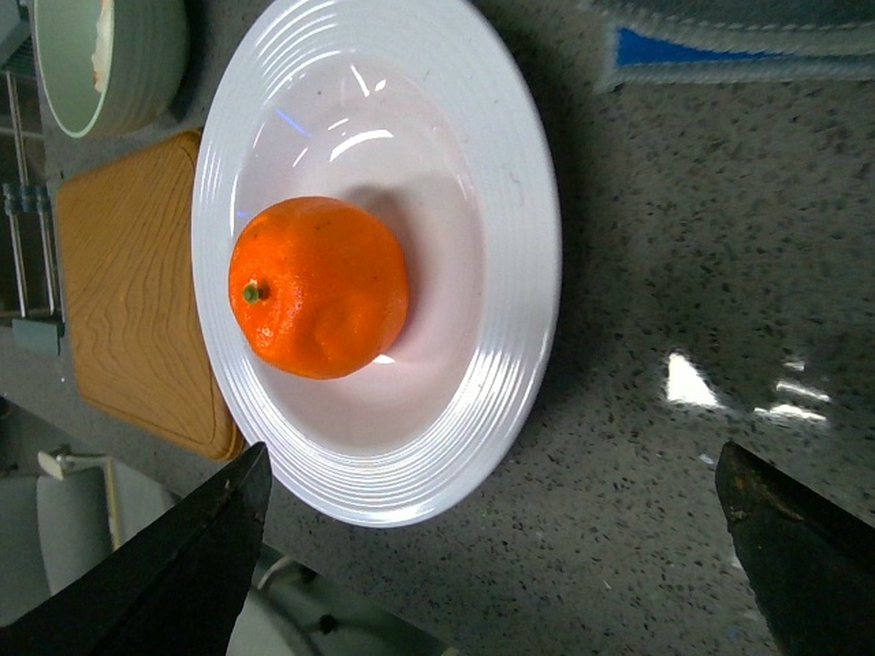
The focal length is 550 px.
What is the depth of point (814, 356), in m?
0.146
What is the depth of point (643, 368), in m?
0.177
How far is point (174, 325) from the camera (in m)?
0.370
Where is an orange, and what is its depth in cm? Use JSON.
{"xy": [317, 274], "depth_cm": 19.4}
